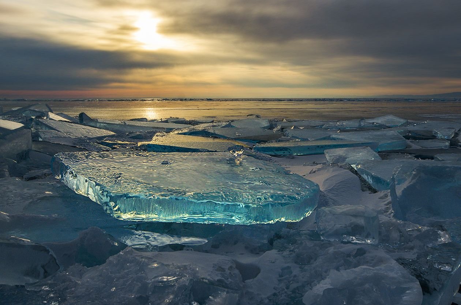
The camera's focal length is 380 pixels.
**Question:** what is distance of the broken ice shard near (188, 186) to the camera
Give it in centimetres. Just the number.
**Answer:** 168.2

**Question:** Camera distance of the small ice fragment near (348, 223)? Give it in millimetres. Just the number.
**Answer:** 1540

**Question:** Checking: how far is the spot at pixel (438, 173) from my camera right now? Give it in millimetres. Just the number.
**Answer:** 1845

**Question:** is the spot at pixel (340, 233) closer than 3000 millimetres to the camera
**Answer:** yes

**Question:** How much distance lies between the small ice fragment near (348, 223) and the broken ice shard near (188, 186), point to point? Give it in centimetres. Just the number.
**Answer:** 69.1

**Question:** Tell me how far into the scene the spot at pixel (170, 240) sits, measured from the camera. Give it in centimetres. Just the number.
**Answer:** 155.3

